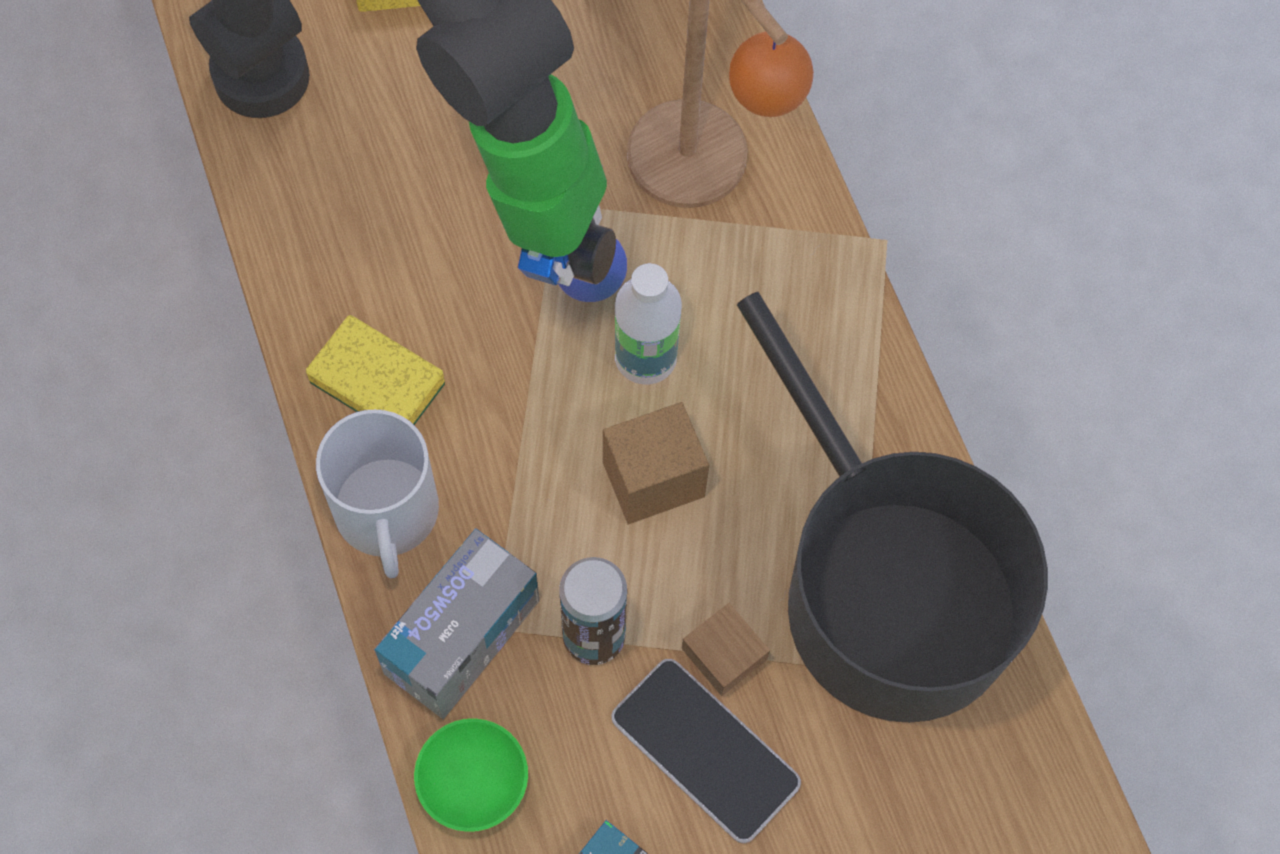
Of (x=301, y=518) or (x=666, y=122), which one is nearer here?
(x=666, y=122)

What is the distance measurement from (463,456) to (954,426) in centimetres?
43.5

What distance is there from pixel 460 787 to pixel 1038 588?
495mm

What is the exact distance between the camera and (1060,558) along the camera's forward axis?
2368 mm

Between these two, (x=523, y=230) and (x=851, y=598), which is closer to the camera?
(x=523, y=230)

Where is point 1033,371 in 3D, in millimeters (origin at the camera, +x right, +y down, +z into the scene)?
(511, -72, 2465)

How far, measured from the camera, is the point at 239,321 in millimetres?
2471

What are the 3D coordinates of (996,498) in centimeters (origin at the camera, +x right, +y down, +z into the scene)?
(29.2, 5.9, 155.6)

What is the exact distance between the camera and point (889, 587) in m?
1.618

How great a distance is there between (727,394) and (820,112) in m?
1.019

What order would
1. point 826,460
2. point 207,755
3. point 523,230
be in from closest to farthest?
1. point 523,230
2. point 826,460
3. point 207,755

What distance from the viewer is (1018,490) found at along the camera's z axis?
2.402 metres

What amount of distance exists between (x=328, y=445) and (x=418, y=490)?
8.8cm

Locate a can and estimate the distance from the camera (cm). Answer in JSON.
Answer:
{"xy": [593, 610], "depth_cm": 147.1}

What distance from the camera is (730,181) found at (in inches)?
69.22

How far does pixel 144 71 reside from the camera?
2.613m

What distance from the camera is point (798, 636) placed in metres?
1.570

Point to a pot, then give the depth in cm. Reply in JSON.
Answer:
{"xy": [904, 568], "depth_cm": 162.5}

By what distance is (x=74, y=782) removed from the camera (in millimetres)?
2239
